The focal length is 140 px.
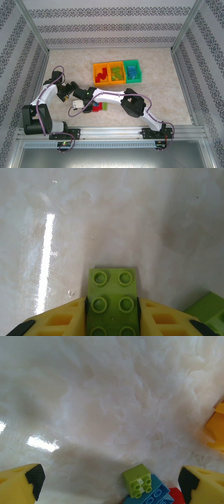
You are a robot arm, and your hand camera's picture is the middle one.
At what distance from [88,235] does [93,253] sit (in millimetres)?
13

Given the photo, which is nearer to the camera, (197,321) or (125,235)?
(197,321)

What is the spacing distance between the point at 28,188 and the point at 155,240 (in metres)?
0.095

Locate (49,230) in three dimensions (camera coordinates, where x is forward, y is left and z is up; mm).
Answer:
(96, 44, 16)

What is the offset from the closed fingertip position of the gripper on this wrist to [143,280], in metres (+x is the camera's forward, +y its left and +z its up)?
(0.011, -0.024, 0.015)

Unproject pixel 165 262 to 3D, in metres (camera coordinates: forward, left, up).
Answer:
(0.103, -0.040, -0.006)

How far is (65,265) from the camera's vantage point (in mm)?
100

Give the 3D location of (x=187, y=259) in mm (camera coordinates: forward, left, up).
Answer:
(103, -57, -5)

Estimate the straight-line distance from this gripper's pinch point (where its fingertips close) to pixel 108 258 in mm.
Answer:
33

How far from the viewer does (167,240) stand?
10.0cm

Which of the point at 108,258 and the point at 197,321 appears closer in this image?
the point at 197,321

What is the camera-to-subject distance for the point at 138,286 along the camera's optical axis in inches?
4.13

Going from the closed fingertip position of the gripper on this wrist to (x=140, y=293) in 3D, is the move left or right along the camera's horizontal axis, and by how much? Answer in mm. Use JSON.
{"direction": "right", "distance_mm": 22}

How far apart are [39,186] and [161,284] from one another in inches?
4.38

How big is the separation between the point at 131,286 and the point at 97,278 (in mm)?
23

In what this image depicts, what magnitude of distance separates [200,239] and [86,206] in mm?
87

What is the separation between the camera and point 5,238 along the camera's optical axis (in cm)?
9.6

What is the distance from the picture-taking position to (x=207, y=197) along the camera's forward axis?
0.097 metres

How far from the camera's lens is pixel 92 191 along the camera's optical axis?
0.306 feet

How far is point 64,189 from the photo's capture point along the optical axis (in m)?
0.092

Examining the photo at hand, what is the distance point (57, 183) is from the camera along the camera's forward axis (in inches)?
3.61

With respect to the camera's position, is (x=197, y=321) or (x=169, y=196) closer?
(x=197, y=321)

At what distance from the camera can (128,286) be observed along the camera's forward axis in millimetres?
88

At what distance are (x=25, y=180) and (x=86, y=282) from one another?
0.266 ft
